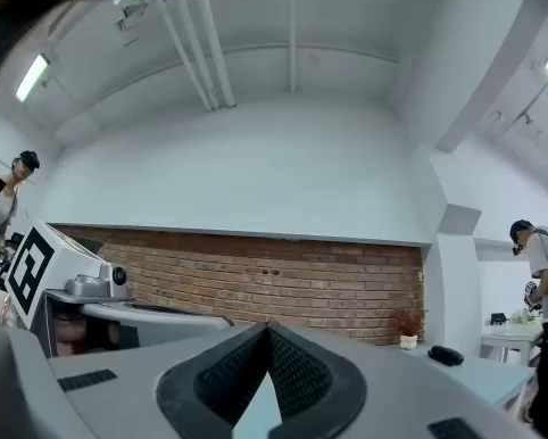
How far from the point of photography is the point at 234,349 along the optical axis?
0.228ft

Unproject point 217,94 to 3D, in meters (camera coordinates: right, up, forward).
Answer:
(-0.561, 1.290, 1.541)

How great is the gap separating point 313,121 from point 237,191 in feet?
3.16

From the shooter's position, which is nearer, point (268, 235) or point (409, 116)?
point (268, 235)

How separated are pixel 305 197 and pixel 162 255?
3.782ft

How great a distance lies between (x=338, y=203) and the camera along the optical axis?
1100mm

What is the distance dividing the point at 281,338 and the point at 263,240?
3.562 feet

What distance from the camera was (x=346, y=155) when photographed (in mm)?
1266

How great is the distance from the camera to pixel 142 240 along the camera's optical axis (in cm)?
123.3

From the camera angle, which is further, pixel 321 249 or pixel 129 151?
pixel 129 151

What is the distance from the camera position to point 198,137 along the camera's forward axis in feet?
4.83

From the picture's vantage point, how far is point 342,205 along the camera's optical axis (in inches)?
42.99

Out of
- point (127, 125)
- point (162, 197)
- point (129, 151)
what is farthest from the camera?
point (127, 125)

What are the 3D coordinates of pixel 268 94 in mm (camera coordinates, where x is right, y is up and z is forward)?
(-48, 1358, 1687)

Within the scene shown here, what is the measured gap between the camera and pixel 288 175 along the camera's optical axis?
47.64 inches

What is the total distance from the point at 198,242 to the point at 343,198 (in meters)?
1.07

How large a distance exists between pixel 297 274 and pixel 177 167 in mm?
1284

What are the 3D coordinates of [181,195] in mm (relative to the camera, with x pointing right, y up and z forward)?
(-701, 197, 1214)

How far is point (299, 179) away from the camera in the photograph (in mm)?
1192

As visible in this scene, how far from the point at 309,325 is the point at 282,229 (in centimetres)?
62.2

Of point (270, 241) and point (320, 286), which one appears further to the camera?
point (270, 241)

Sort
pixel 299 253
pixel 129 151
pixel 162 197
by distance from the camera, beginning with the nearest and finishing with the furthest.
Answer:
1. pixel 299 253
2. pixel 162 197
3. pixel 129 151

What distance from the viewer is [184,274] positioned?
1.10 m
